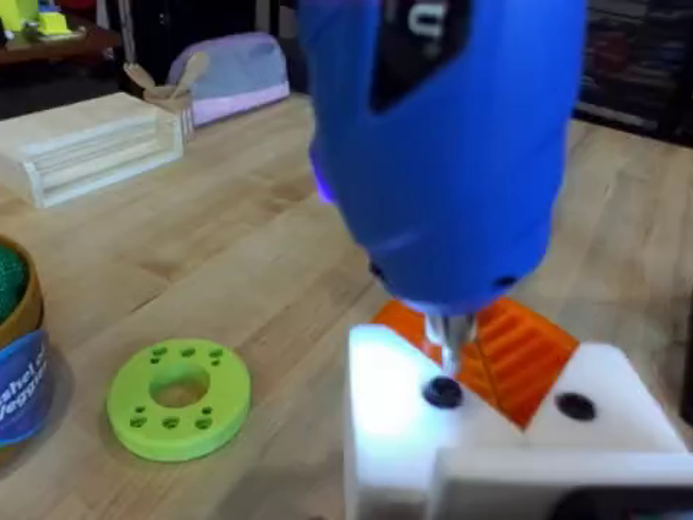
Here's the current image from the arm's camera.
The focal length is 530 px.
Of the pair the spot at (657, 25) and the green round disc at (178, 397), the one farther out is the spot at (657, 25).
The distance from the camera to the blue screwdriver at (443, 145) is 7.9 cm.
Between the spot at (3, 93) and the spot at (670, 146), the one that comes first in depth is the spot at (670, 146).
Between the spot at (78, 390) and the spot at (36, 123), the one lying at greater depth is the spot at (36, 123).
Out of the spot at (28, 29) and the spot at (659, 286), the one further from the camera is the spot at (28, 29).
